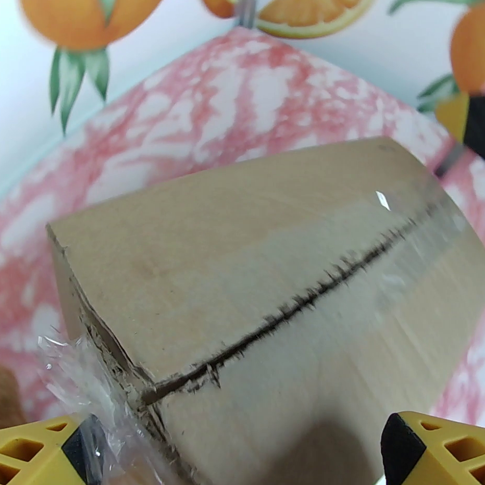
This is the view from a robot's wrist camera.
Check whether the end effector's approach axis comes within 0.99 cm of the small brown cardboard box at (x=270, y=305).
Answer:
No
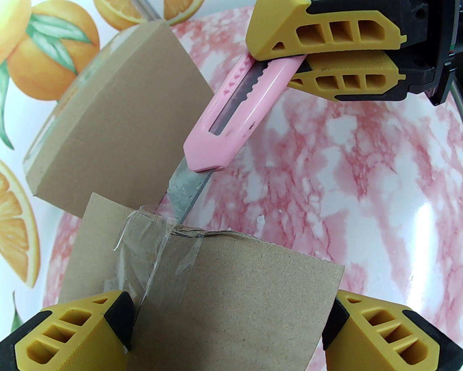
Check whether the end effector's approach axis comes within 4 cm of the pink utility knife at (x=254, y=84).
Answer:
No
